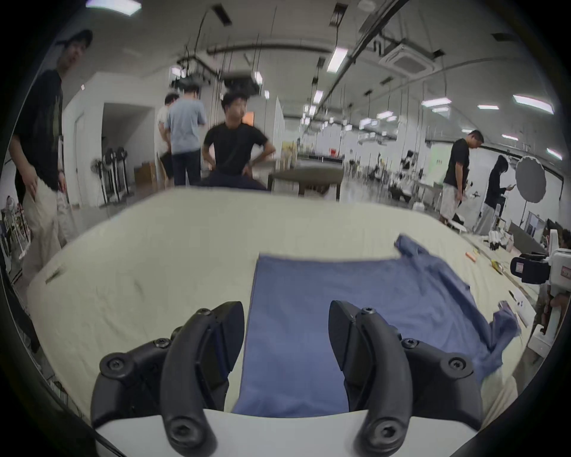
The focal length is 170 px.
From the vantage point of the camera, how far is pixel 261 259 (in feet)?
1.364

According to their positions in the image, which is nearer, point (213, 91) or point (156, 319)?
point (156, 319)

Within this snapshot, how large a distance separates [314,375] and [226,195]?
0.929m

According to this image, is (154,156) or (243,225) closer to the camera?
(243,225)

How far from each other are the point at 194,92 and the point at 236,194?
1704 mm

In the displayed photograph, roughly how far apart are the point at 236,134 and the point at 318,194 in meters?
1.001

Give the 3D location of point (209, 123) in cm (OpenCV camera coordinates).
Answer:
(-288.0, -395.7, 513.3)

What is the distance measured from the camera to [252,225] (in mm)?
590

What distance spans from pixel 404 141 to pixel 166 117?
297.72 inches

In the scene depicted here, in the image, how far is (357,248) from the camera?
19.80 inches

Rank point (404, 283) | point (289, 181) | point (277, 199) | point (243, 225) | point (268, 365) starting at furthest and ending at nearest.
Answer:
point (289, 181) → point (277, 199) → point (243, 225) → point (404, 283) → point (268, 365)

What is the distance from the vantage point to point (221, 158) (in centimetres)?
138.1

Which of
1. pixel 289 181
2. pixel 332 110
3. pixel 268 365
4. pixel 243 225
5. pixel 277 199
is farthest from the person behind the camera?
pixel 332 110

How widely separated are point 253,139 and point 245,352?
149.0cm

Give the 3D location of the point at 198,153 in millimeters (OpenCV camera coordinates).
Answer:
(-1038, -904, 1707)

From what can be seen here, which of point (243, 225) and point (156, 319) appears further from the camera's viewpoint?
point (243, 225)

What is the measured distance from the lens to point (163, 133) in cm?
147.3

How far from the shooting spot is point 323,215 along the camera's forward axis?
74.2cm

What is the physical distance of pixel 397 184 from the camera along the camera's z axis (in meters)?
4.193

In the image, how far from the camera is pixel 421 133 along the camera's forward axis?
474.0cm

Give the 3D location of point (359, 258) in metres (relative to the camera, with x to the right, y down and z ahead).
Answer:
(0.211, 0.086, 0.454)

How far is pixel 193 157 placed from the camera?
1.691 meters

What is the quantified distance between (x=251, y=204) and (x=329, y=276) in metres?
0.550
